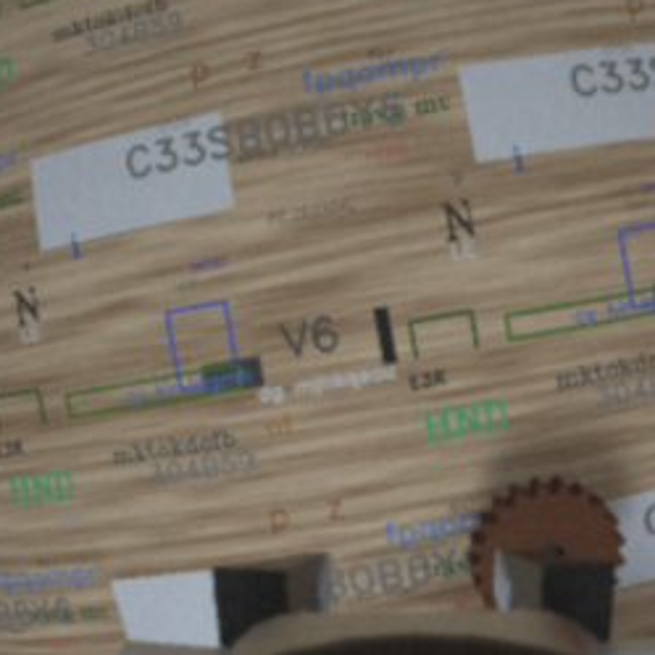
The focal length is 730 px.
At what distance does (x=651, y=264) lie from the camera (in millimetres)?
254

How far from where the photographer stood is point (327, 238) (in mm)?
266

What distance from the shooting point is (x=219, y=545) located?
275 millimetres

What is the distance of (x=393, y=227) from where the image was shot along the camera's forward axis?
0.263 meters

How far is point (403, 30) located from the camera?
0.260 meters

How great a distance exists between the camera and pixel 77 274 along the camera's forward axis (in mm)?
276

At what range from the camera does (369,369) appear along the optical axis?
10.48 inches

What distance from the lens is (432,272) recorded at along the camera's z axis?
10.34 inches

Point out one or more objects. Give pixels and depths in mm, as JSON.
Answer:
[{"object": "gear", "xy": [543, 524], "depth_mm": 247}]
